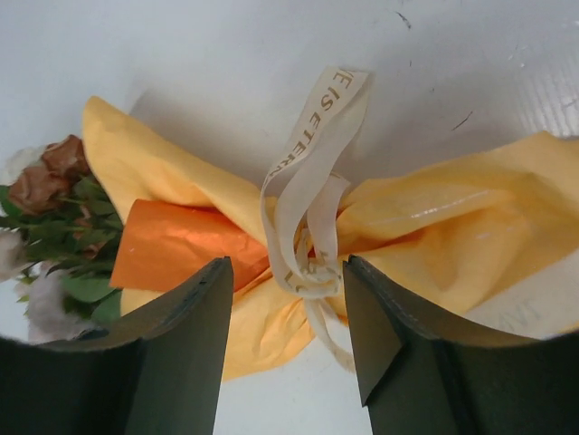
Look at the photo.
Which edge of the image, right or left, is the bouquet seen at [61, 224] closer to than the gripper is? left
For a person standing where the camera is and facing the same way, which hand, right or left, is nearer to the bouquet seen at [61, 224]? left
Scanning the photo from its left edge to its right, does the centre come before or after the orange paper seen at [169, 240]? after
